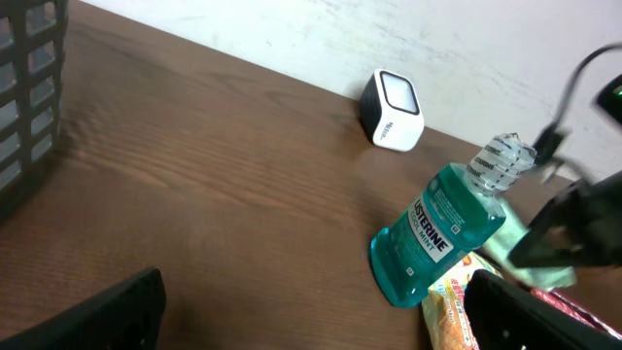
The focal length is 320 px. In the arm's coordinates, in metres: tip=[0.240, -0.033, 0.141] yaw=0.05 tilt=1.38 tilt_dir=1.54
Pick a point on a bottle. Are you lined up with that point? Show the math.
Bottle: at (454, 215)
Spot straight below the gripper: below the image
Offset right in the image ≈ 0.135 m
Offset up in the image ≈ 0.118 m
Image right, in the arm's axes = (cos(yaw), sin(yaw)) = (cos(0.05), sin(0.05)) = (0.999, 0.050)
Image up, in the arm's axes = (-sin(yaw), cos(yaw)) = (-0.050, 0.999)
Move = offset right * image right + offset up * image up = 0.135 * (0.999, 0.050) + 0.118 * (-0.050, 0.999) = (0.129, 0.125) m
Goal = tip + move = (0.240, -0.033) + (0.129, 0.125) = (0.369, 0.092) m
Distance to move = sqrt(0.129^2 + 0.125^2) = 0.180 m
Lined up (within 0.02 m)? 0.180 >= 0.02, so no
